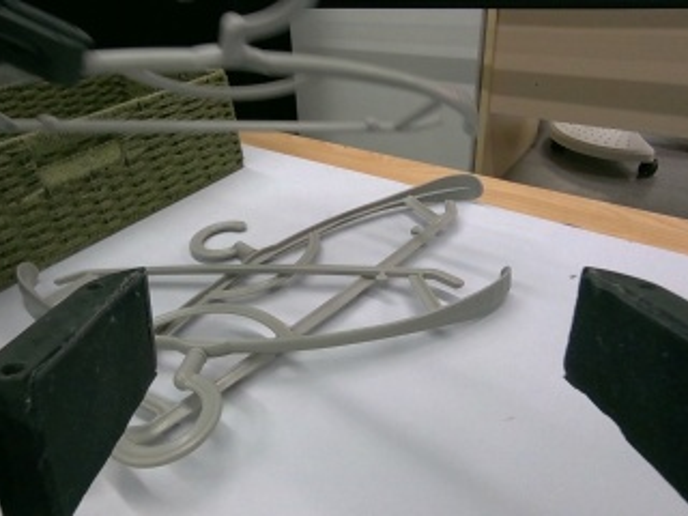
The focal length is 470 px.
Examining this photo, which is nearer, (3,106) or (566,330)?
(566,330)

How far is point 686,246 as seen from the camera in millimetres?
414

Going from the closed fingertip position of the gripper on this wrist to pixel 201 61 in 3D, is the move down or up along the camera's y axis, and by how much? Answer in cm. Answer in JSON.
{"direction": "up", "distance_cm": 11.1}

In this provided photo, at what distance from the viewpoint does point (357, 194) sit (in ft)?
1.649

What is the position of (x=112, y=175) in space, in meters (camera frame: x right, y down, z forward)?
(-0.234, -0.084, 0.458)

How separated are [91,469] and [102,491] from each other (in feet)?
0.727

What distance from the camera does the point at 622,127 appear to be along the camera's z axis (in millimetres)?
1309

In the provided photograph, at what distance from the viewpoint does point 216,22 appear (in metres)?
1.427

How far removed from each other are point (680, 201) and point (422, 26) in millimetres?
1001

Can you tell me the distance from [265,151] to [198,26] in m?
1.003

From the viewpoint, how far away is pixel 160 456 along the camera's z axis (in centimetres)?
24.9

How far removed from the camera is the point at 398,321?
321 mm

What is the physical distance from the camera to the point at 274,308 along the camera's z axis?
361 mm

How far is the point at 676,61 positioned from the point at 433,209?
3.555ft

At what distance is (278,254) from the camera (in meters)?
0.419

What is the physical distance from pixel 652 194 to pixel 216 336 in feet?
5.616

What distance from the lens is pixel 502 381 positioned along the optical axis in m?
0.291

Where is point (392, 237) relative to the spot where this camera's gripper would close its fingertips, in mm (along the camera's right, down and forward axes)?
(41, -25, 318)

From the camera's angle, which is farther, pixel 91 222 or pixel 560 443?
pixel 91 222

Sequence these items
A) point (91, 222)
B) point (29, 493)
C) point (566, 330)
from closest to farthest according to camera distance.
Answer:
point (29, 493)
point (566, 330)
point (91, 222)

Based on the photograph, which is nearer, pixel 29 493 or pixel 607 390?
pixel 29 493

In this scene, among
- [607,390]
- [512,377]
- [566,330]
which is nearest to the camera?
[607,390]

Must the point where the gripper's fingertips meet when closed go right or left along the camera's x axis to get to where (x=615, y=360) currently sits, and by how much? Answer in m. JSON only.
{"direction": "right", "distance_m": 0.046}

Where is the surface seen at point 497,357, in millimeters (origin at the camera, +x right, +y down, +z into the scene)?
(98, 64, 307)

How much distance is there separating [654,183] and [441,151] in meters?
0.744

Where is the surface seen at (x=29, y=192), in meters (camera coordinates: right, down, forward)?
(-0.283, -0.059, 0.402)

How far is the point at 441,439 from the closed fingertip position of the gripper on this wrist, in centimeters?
18.4
